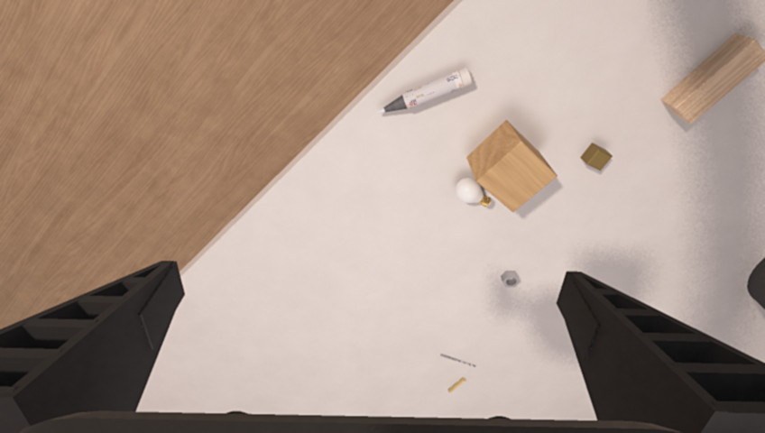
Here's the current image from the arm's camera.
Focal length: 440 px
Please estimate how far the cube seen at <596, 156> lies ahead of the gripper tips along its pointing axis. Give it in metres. 0.315 m
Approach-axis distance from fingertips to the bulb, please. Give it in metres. 0.307 m
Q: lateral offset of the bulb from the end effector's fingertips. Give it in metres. right 0.094 m
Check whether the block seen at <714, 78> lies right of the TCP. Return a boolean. true
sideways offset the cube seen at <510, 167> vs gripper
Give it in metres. right 0.120 m
